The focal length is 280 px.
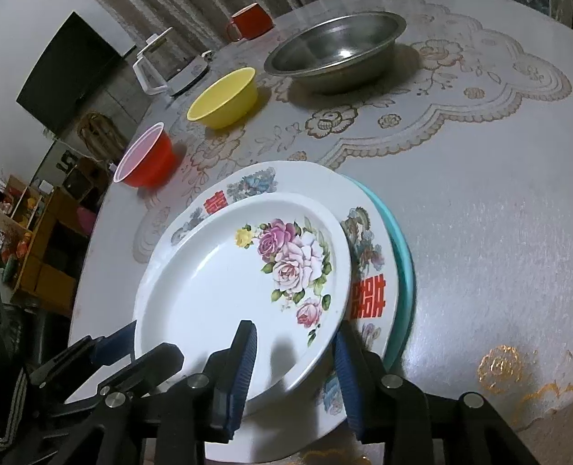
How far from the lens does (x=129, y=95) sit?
178.7 centimetres

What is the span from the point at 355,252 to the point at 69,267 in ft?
10.553

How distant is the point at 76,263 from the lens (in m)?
2.428

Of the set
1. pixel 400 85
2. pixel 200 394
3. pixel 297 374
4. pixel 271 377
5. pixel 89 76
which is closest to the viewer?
pixel 200 394

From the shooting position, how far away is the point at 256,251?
0.185 meters

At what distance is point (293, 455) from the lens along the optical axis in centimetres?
13.0

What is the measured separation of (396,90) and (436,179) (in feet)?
0.427

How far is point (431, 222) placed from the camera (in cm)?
16.5

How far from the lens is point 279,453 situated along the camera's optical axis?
0.321 ft

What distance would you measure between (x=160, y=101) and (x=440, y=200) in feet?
2.727

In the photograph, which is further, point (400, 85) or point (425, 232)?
point (400, 85)

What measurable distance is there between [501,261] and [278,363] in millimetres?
142

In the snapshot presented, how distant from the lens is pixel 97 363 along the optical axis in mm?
150

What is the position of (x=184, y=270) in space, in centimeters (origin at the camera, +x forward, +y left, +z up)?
(20.5, 7.9, -2.8)

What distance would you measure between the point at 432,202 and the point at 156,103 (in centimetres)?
86.5

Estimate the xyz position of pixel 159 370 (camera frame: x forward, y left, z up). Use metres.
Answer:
(0.127, 0.070, -0.073)

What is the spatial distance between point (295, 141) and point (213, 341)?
0.671 feet

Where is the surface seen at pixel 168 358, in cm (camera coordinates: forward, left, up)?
(13.2, 6.5, -6.8)

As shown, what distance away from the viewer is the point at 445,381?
11.5cm

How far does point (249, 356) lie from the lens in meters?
0.099

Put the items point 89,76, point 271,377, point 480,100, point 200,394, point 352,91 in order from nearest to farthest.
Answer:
point 200,394 → point 271,377 → point 480,100 → point 352,91 → point 89,76

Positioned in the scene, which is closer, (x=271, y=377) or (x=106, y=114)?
(x=271, y=377)

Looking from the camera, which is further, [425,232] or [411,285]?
[425,232]
